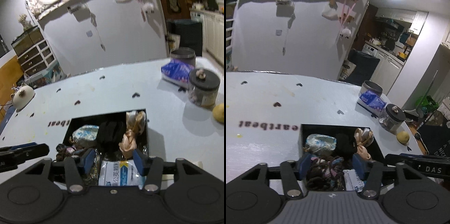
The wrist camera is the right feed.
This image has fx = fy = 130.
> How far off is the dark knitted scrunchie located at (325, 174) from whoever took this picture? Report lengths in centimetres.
20.7
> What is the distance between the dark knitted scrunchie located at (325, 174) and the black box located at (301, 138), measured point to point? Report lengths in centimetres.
9.6
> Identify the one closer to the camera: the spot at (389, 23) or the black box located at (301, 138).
black box located at (301, 138)
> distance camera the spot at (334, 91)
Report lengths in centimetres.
59.3
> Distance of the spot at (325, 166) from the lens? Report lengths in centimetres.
22.0
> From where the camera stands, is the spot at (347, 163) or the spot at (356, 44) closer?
spot at (347, 163)
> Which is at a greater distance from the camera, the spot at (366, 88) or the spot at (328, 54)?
spot at (328, 54)
